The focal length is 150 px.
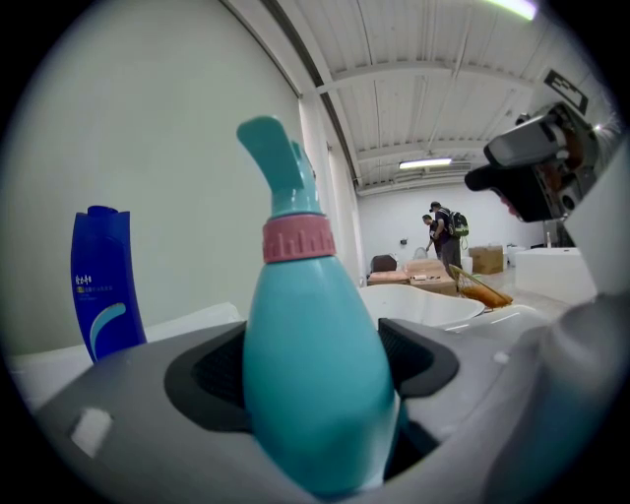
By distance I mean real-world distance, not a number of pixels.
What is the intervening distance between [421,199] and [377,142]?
6.316 ft

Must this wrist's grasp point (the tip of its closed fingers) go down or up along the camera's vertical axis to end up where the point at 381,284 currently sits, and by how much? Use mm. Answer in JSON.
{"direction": "down", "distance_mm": 285}

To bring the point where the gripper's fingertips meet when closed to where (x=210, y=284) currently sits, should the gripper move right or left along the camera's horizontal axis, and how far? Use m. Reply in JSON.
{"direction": "left", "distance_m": 0.296}

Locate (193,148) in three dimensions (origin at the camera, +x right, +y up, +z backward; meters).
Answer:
(-0.353, 0.295, -0.302)

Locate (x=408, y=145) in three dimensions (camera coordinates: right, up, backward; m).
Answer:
(1.693, 1.951, -2.148)

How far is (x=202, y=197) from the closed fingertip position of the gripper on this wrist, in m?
0.452

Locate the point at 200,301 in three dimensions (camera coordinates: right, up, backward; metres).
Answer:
(-0.295, -0.131, -0.311)

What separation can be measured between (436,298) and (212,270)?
1.141m

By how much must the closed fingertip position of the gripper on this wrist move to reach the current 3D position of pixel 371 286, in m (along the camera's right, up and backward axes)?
(0.538, -0.308, -1.286)

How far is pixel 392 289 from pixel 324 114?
2066 millimetres

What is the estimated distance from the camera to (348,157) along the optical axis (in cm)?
254.1

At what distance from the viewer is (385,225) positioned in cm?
353.5

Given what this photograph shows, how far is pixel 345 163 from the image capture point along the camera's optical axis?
2240mm

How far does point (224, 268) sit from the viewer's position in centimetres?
40.3

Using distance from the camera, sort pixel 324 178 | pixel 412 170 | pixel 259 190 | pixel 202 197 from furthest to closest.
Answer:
pixel 412 170
pixel 324 178
pixel 259 190
pixel 202 197

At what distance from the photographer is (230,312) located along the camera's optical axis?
0.755ft

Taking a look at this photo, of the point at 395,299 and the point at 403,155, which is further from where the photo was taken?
the point at 403,155

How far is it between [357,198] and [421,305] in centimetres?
339.8

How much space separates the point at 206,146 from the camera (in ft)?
1.122

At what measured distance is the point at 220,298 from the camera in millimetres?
370

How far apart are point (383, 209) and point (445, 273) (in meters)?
2.456

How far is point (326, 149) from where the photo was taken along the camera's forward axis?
1129 mm

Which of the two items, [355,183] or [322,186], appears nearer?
[322,186]

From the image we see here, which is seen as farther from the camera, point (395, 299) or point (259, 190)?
point (395, 299)

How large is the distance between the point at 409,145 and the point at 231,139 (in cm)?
306.0

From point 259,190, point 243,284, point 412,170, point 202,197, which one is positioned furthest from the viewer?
point 412,170

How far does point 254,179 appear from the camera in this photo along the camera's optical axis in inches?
22.12
